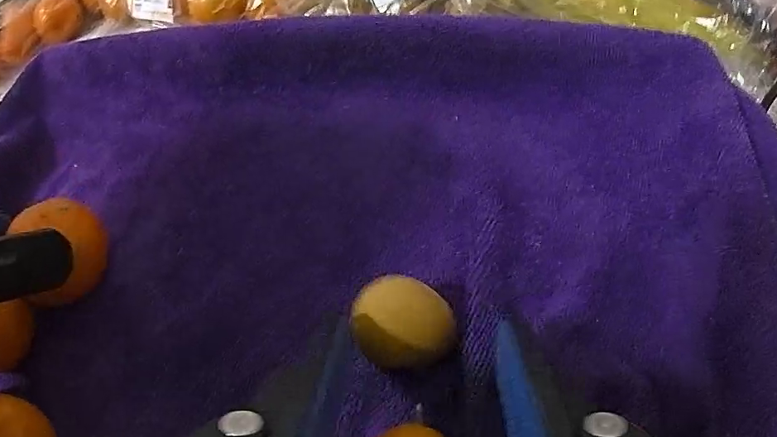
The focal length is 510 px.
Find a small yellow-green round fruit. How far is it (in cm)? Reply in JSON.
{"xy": [401, 320], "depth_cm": 12.2}
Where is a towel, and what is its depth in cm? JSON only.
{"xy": [589, 182], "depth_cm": 16.3}
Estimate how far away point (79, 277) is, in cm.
14.8
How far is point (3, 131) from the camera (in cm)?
19.3
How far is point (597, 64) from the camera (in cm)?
16.5
